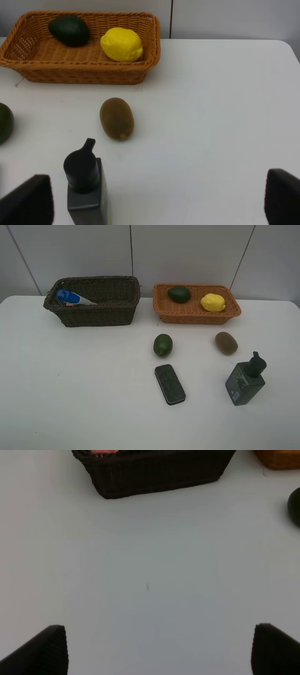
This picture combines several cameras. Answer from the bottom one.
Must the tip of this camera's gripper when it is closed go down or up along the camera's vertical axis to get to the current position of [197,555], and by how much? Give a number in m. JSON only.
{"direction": "up", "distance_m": 0.044}

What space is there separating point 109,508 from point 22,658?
426 mm

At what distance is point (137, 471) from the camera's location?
464 mm

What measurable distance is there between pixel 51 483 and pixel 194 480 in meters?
0.263

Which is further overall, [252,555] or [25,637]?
[252,555]

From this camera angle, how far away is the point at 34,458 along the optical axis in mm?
566

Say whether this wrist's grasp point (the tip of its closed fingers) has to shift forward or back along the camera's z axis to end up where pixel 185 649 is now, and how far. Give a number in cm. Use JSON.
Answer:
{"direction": "forward", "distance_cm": 23.8}

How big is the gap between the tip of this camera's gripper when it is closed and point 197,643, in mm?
260

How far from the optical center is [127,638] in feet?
1.206

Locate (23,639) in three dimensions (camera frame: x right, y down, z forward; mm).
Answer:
(-162, 95, 361)

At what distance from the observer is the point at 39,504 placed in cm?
49.6

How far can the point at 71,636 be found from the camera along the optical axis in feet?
1.200

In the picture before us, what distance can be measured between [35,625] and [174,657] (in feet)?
0.600

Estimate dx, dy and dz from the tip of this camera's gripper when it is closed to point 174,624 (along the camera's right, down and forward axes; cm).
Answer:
(2.6, 5.0, 25.7)

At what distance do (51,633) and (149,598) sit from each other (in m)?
0.295

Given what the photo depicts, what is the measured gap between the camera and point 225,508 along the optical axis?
0.512 m

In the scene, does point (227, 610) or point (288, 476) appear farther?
point (288, 476)

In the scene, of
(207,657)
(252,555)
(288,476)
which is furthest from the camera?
(288,476)

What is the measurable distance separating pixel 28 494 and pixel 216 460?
1.090ft

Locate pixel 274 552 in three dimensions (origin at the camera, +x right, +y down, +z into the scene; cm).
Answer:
(19.6, -1.9, 45.9)

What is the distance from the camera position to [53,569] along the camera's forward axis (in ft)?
1.385

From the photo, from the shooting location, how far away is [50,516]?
481mm

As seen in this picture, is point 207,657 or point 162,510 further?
point 162,510

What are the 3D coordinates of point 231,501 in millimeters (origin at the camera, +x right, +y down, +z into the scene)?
(145, -115, 523)

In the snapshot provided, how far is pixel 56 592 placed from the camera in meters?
0.401

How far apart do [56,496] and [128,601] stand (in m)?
0.248

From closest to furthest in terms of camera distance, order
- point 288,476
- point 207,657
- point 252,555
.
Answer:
1. point 207,657
2. point 252,555
3. point 288,476
